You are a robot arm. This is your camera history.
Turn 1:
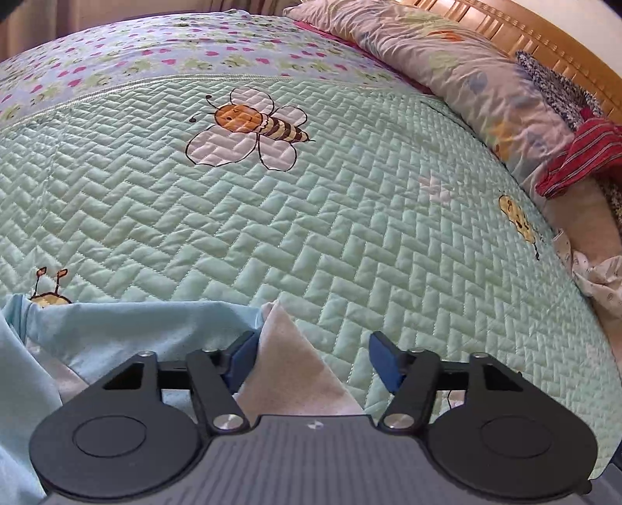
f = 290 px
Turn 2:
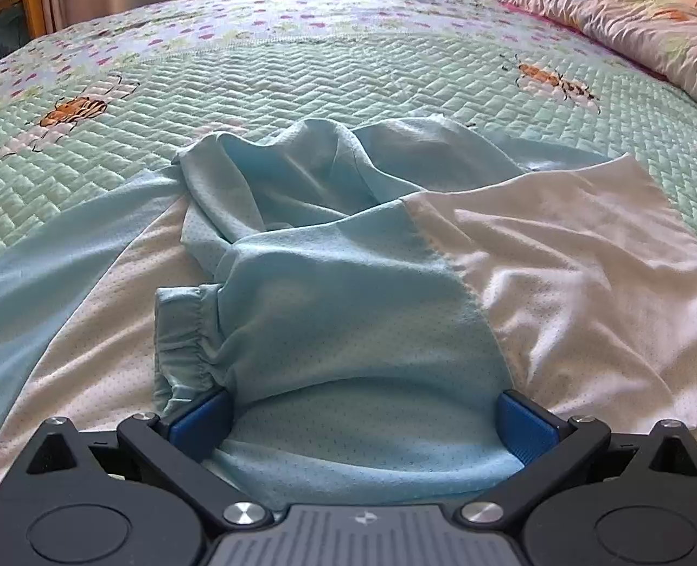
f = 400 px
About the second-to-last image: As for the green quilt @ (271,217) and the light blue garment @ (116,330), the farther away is the green quilt.
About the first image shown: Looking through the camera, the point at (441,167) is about thirty-seven centimetres away.
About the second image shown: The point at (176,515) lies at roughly six centimetres from the camera.
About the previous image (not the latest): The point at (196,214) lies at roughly twenty-one centimetres from the camera.
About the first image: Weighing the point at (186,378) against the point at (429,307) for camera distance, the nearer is the point at (186,378).
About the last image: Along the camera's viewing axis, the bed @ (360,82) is thirty-five centimetres out.
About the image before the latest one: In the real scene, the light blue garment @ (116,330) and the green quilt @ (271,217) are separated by fourteen centimetres, point to point.
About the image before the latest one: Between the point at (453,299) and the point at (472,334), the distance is four centimetres.
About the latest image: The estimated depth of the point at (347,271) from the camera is fifteen centimetres.
